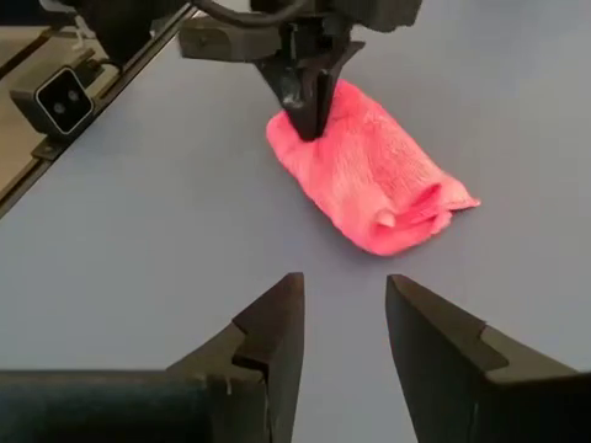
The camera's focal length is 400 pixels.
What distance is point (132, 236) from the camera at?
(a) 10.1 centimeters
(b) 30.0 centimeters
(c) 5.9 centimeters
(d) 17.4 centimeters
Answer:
b
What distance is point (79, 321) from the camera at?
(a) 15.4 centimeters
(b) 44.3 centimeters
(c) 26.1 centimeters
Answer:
c
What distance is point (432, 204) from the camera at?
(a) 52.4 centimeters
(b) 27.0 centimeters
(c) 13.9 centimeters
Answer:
b
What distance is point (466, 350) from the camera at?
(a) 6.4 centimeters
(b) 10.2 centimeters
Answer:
a
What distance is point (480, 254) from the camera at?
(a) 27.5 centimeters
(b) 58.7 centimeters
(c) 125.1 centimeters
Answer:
a
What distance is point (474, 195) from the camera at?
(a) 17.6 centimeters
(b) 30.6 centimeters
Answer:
b
